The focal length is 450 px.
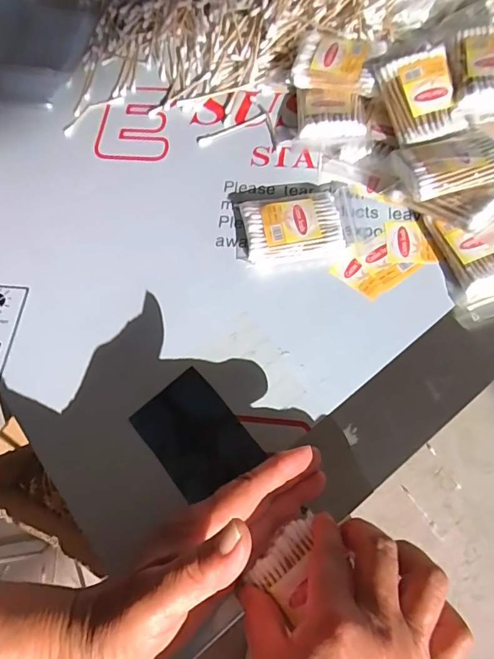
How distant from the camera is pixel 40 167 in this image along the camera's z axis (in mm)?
429

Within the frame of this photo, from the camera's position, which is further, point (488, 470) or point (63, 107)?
point (488, 470)

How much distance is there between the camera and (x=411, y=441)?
0.306 m

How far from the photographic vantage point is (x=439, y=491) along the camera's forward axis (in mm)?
714

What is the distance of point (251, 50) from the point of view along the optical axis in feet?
1.410

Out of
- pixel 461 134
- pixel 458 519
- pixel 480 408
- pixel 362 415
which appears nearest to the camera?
pixel 362 415

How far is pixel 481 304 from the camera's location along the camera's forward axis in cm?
33.6

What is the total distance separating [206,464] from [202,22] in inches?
16.49

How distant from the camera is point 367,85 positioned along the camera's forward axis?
1.257 ft

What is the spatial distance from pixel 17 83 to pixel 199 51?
0.180 m

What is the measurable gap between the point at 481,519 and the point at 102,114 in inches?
29.77

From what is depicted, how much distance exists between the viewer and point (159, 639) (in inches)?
7.79

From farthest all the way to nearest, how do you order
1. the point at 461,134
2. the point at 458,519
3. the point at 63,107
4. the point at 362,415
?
1. the point at 458,519
2. the point at 63,107
3. the point at 461,134
4. the point at 362,415

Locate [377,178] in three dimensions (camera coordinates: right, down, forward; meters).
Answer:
(0.112, -0.129, 0.384)

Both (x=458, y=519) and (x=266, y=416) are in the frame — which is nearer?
(x=266, y=416)

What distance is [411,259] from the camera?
357 millimetres

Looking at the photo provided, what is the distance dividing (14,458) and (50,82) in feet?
1.734

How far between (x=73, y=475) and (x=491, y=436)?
69.7cm

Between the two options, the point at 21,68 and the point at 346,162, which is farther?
the point at 21,68

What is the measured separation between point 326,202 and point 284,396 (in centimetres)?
15.9

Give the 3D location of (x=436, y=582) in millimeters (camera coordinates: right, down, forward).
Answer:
(95, 127, 225)

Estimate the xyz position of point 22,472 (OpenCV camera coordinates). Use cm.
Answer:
(-35.5, 22.6, 70.8)

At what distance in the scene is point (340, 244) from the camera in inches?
13.93
